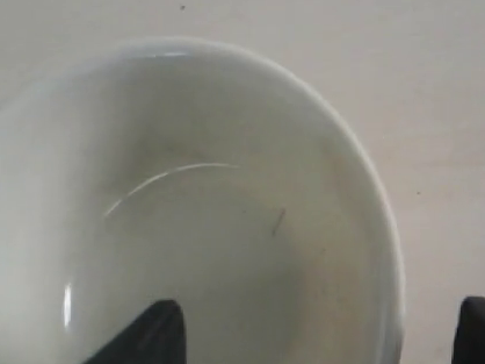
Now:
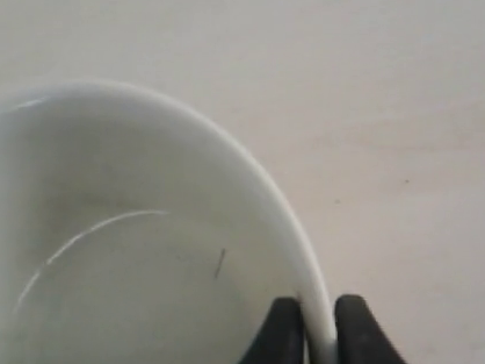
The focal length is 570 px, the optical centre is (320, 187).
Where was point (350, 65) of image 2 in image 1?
[368, 88]
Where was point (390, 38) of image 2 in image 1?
[405, 65]
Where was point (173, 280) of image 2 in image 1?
[204, 280]
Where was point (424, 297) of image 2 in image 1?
[431, 300]
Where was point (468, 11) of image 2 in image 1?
[476, 41]
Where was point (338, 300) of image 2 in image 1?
on the gripper
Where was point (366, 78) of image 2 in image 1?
[382, 100]
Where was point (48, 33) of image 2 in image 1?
[90, 51]
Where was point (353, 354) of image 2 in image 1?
on the gripper
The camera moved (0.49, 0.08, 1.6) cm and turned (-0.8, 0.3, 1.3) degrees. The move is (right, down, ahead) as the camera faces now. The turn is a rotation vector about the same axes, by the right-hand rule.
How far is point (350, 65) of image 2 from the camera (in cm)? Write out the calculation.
In image 1: (368, 88)
Lens distortion: small
With the camera's turn undone = (368, 88) rotated by (0.8, -0.3, -1.3) degrees = (363, 79)
Parallax in y = 79 - 65 = 14 px
Pixels from centre = 79 - 187 = -108 px
Depth = (focal length × move down - pixels from centre × move ahead) / parallax = (570 × 0.08 - (-108) × 1.6) / 14 = (45.6 - (-172.8)) / 14 = 218.4 / 14 = 15.6 cm
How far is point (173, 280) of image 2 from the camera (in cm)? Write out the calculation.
In image 1: (204, 280)
Lens distortion: small
With the camera's turn undone = (204, 280) rotated by (0.8, -0.3, -1.3) degrees = (203, 275)
Parallax in x = 203 - 173 = 30 px
Pixels from centre = 203 - 320 = -117 px
Depth = (focal length × move right - pixels from centre × move ahead) / parallax = (570 × 0.49 - (-117) × 1.6) / 30 = (279.3 - (-187.2)) / 30 = 466.5 / 30 = 15.6 cm
